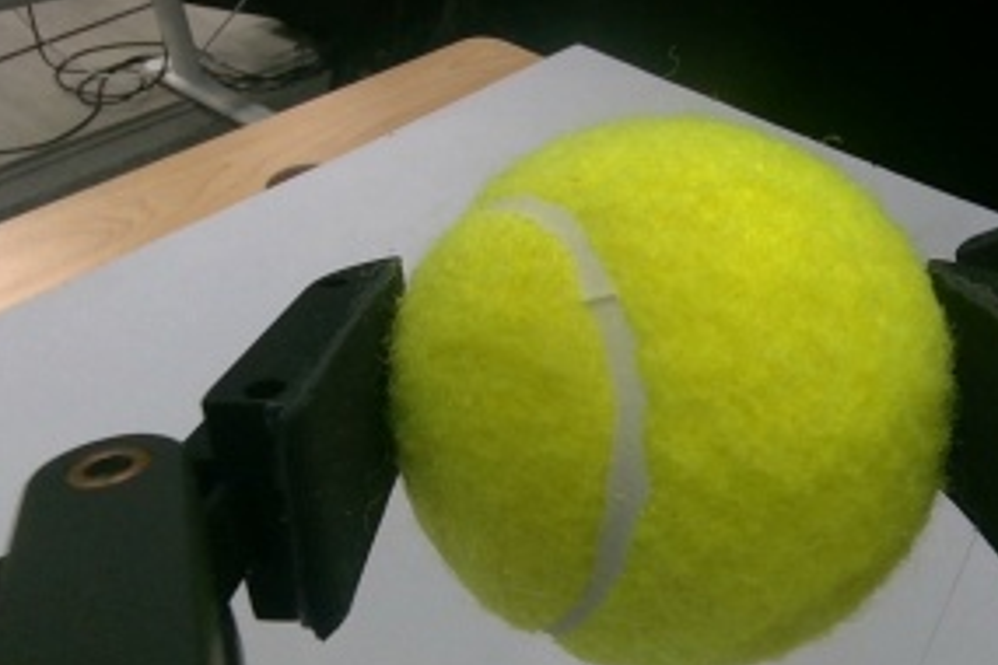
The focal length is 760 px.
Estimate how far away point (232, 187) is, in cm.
46.2
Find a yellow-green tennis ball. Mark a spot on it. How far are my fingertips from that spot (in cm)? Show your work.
Where the fingertips would meet: at (646, 345), depth ≈ 10.8 cm
Yellow-green tennis ball: at (670, 369), depth ≈ 8.1 cm
Forward = object depth - fingertip depth = 8.1 - 10.8 = -2.7 cm
Right of the fingertips ≈ 0.1 cm
Down from the fingertips ≈ 0.4 cm
Straight-line distance = √(forward² + right² + down²) = √((-2.7)² + 0.1² + 0.4²) = 2.7 cm
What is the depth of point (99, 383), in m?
0.31
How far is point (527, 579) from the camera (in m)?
0.09
